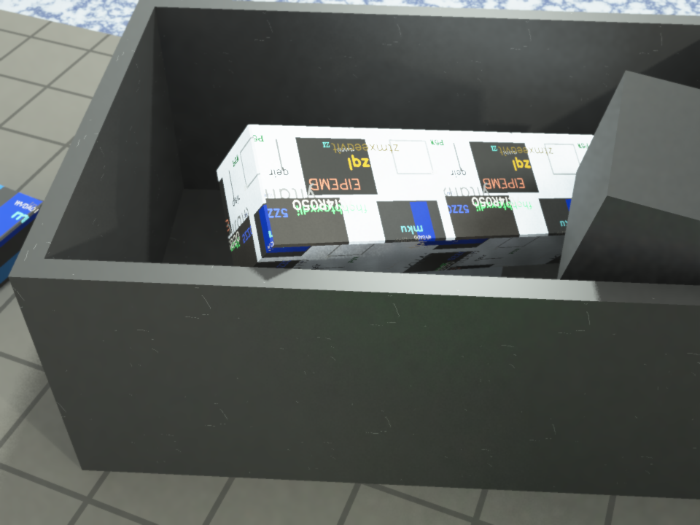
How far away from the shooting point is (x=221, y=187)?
33.0 cm

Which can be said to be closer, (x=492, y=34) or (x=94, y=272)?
(x=94, y=272)

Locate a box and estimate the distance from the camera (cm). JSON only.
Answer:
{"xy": [397, 198], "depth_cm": 31.9}

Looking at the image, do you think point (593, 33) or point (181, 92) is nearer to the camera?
point (593, 33)

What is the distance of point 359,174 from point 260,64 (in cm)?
15.6

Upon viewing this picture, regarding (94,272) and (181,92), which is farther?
(181,92)

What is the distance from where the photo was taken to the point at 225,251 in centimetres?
46.7

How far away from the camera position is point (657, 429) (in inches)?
13.04

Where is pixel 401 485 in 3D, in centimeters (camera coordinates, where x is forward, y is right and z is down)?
(36.8, 2.2, 9.7)

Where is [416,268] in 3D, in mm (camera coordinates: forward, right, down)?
(353, 28, 3)

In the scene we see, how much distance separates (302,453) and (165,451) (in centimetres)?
5.8

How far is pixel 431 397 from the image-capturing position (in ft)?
1.06

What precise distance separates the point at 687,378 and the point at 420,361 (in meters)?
0.10

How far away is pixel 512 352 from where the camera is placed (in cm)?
30.3

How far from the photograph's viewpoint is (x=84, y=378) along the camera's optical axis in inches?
12.82

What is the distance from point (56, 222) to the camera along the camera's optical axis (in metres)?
0.31

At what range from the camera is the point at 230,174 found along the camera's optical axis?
0.32 m

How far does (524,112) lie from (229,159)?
0.20 metres
